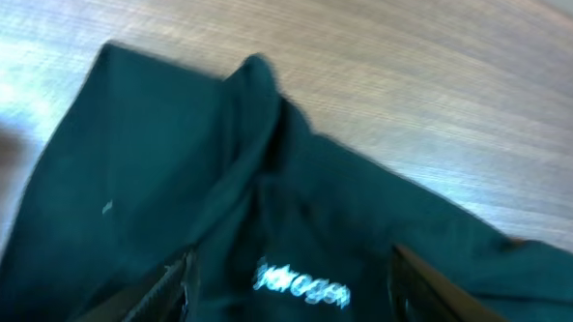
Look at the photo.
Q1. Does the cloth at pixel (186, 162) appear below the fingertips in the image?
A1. No

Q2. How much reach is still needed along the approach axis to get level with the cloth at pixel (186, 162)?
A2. ~0.093 m

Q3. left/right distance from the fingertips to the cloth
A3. Left by 0.064 m

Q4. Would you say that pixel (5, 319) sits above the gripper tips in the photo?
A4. No

